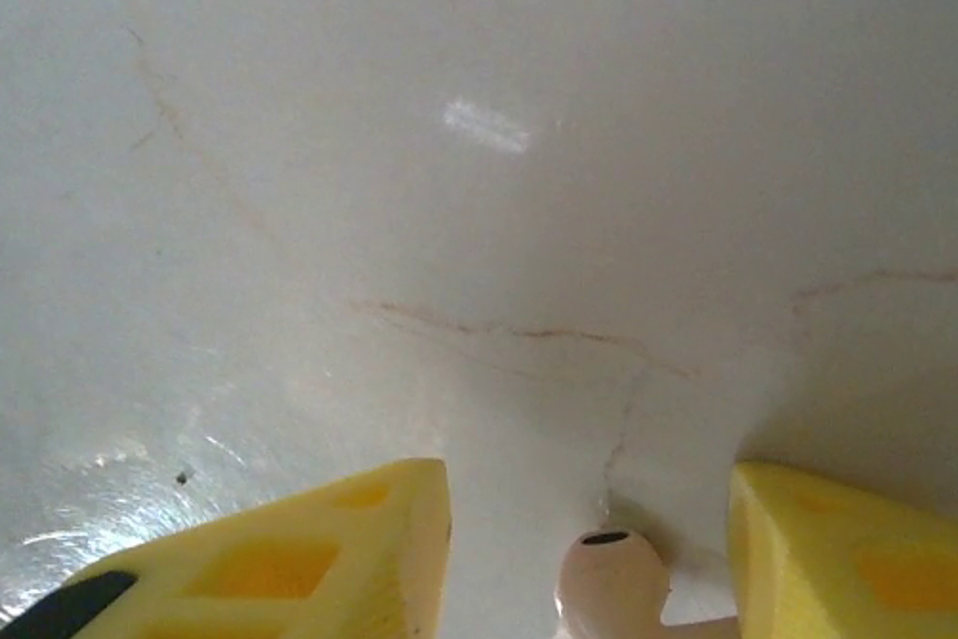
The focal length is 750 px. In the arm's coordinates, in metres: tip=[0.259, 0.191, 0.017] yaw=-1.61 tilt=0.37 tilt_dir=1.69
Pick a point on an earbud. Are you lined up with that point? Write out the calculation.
Earbud: pixel (611, 594)
Spot straight below the gripper: (606, 463)
Gap right in the image: about 0.004 m
Gap up in the image: about -0.013 m
Image right, in the arm's axes = (cos(yaw), sin(yaw)) = (cos(-1.61), sin(-1.61)) = (-0.039, -0.999)
Image up, in the arm's axes = (-sin(yaw), cos(yaw)) = (0.999, -0.039)
Move = gap right * image right + gap up * image up = 0.004 * (-0.039, -0.999) + (-0.013) * (0.999, -0.039) = (-0.013, -0.003) m
Target = tip + move = (0.259, 0.191) + (-0.013, -0.003) = (0.246, 0.188) m
Length of the move = sqrt((-0.013)^2 + (-0.003)^2) = 0.013 m
Lined up (within 0.02 m)? 0.013 < 0.02, so yes
